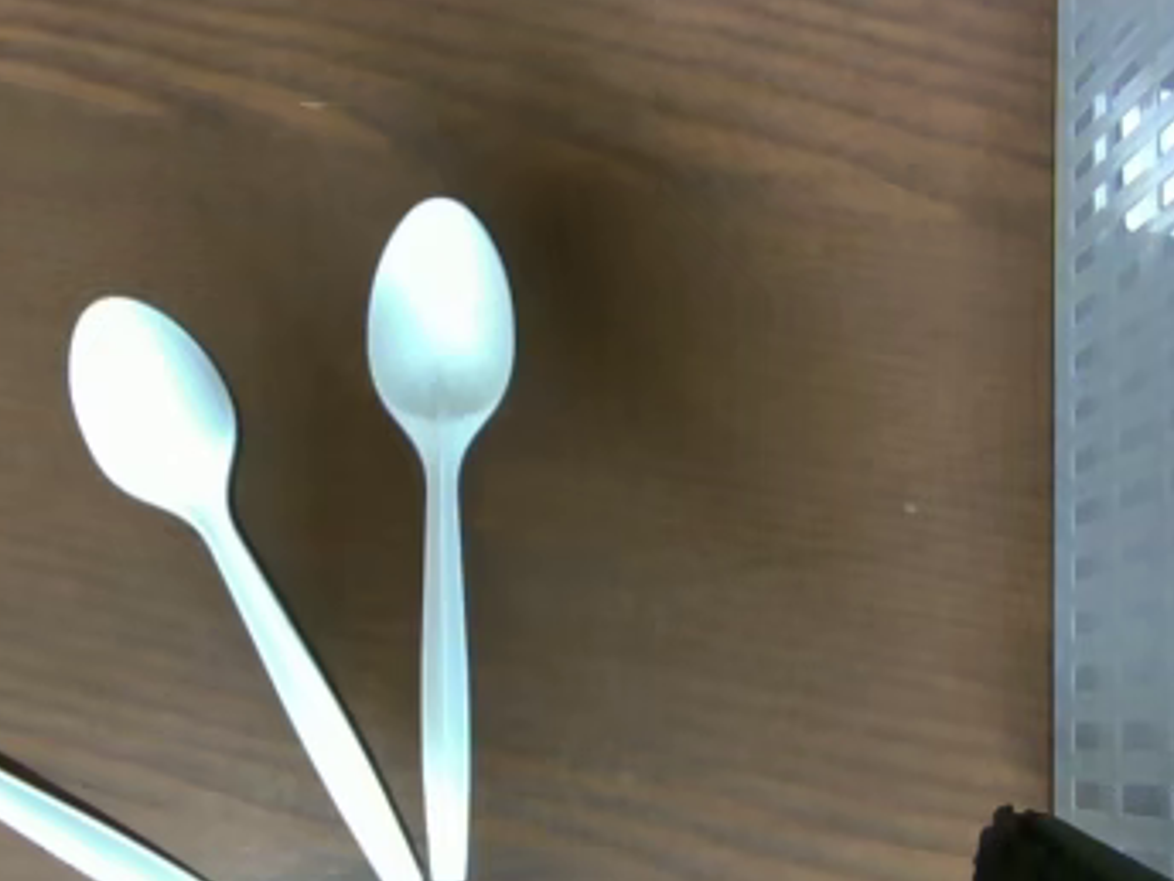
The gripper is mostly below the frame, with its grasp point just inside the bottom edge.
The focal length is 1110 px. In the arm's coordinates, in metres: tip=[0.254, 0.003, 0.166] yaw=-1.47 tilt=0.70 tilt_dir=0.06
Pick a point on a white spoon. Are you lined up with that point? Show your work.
White spoon: at (441, 302)
Going straight down, the gripper lands at: (413, 799)
Offset right in the image ≈ 0.005 m
Offset up in the image ≈ 0.122 m
Image right, in the arm's axes = (cos(yaw), sin(yaw)) = (cos(-1.47), sin(-1.47)) = (0.101, -0.995)
Image up, in the arm's axes = (-sin(yaw), cos(yaw)) = (0.995, 0.101)
Move = offset right * image right + offset up * image up = 0.005 * (0.101, -0.995) + 0.122 * (0.995, 0.101) = (0.122, 0.007) m
Goal = tip + move = (0.254, 0.003) + (0.122, 0.007) = (0.376, 0.010) m
Distance to move = sqrt(0.122^2 + 0.007^2) = 0.122 m
Lined up (within 0.02 m)? 0.122 >= 0.02, so no
